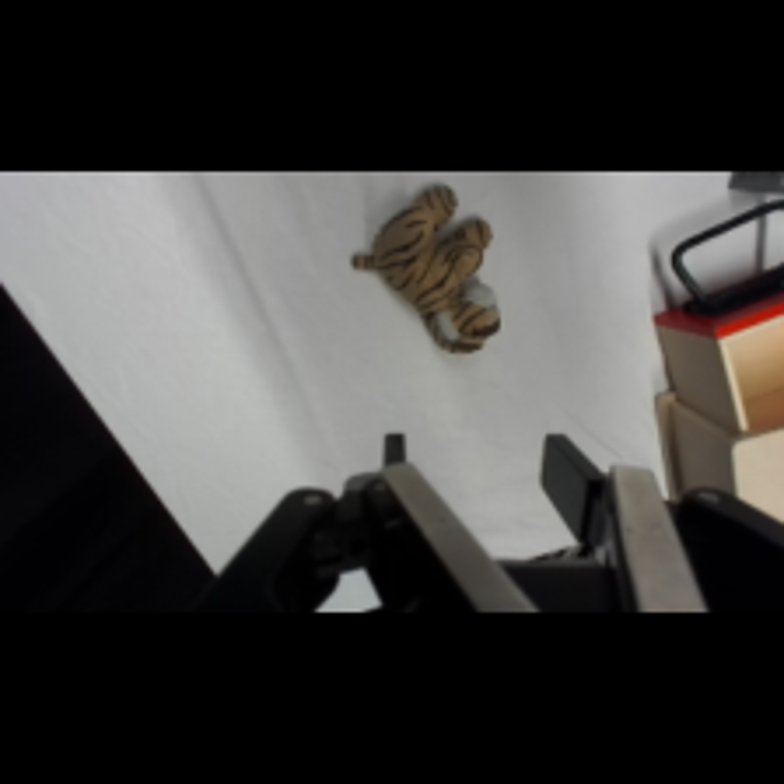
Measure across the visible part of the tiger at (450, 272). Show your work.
Real size ≈ 11.9 cm
Edge pixels: (393, 220), (499, 317)
Size in the image = √((499 - 393)² + (317 - 220)²) = 144 px
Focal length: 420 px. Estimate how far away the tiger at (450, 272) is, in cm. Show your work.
Depth = focal length · real size / size in the image = 420 · 11.9 / 144 = 34.7 cm
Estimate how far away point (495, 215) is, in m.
0.373
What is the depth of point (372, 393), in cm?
43.5
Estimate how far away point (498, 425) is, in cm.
44.9
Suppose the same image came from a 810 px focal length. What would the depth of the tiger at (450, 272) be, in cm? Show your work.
Depth = focal length · real size / size in the image = 810 · 11.9 / 144 = 66.9 cm
